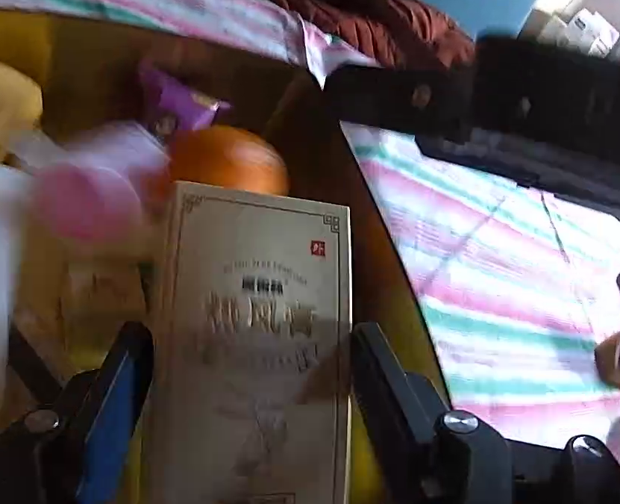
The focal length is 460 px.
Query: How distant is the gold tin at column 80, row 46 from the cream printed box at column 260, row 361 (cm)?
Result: Roughly 18.9 cm in a straight line.
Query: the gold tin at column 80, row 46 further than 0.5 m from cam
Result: No.
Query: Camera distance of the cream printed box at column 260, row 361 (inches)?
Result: About 4.2 in.
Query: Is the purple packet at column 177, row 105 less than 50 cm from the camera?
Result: Yes.
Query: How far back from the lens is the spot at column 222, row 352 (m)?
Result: About 0.104 m.
